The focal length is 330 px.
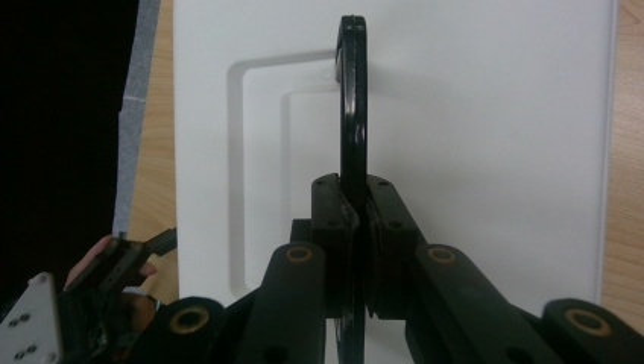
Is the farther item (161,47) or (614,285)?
(161,47)

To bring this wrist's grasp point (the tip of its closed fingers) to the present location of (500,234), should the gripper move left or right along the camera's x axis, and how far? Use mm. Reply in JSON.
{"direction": "right", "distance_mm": 84}

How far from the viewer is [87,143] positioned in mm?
904

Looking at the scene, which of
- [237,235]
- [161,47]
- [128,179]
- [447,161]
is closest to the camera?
[447,161]

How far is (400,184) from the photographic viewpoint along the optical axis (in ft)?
0.606

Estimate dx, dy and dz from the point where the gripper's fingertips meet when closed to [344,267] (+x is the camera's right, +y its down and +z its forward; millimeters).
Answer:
(-3, 14, -34)

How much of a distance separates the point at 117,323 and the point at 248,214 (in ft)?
0.545

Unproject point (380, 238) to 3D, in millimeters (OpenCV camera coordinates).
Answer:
(14, 13, 76)

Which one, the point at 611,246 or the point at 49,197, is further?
the point at 49,197

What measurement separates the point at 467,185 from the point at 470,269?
4.72 inches

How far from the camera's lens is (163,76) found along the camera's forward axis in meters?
0.417

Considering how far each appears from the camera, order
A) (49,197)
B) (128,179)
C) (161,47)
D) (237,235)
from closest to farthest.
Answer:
(237,235) → (161,47) → (49,197) → (128,179)

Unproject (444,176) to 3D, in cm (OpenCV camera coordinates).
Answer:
(6.6, -0.3, 17.9)

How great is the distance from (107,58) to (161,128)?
676mm

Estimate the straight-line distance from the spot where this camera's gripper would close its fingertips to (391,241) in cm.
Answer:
3.9

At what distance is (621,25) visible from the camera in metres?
0.229

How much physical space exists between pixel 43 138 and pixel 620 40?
3.513 ft

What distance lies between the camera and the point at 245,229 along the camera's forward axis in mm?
209

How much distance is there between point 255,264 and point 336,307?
5.38 inches

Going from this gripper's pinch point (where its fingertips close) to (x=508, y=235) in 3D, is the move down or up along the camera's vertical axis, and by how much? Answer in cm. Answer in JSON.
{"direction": "down", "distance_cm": 2.2}

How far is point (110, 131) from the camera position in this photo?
95.3cm

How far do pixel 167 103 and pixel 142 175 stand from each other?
0.344 feet

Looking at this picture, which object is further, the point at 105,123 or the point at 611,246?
the point at 105,123

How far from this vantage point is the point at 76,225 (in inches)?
36.61

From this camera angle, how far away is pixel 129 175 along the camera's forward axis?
3.493 ft

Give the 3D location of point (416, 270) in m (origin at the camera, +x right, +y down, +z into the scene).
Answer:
(0.020, 0.019, 0.070)

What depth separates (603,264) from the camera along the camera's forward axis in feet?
0.785
